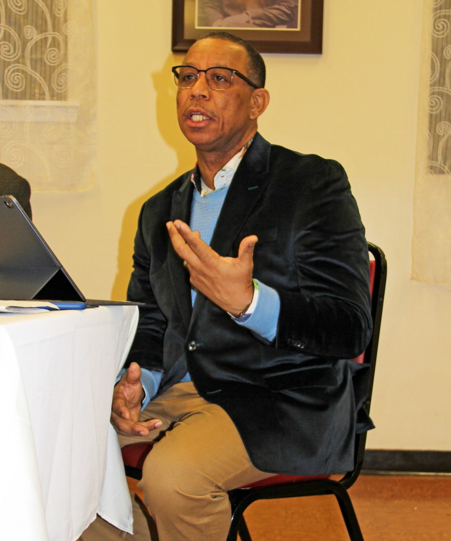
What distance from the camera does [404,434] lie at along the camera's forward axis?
8.06 feet

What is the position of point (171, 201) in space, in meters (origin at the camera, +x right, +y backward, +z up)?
(-0.15, -1.55, 0.19)

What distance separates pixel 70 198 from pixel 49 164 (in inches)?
6.7

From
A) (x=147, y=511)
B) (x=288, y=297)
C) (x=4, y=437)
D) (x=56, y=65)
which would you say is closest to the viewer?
(x=4, y=437)

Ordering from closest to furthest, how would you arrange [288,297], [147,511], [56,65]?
1. [288,297]
2. [147,511]
3. [56,65]

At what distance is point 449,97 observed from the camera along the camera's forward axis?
2299mm

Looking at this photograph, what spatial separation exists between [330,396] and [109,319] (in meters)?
0.49

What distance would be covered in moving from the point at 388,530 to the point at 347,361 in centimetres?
93

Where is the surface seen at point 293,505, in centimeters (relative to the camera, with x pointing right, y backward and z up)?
(25, -207, -86)

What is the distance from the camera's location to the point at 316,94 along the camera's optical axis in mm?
2408

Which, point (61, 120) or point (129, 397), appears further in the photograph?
point (61, 120)

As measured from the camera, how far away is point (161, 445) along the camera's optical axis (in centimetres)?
108

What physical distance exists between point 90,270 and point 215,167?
115cm

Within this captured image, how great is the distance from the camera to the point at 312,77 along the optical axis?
240 cm

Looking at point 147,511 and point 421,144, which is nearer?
point 147,511

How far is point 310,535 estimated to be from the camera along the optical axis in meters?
1.83

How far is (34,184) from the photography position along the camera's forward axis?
7.67 ft

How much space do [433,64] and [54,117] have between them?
1.56 metres

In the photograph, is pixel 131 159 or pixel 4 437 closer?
pixel 4 437

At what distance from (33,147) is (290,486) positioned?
5.78 feet

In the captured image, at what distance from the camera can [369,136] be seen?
2408mm

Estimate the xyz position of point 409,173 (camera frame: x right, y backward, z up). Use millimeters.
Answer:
(786, -2418, 414)

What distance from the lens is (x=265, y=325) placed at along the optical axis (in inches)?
41.9
